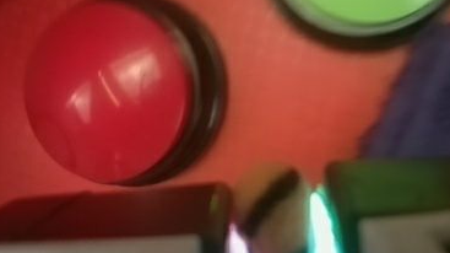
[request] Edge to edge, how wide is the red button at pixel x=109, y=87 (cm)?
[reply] 6.7cm.
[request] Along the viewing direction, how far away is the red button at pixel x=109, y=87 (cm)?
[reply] 14.9cm.
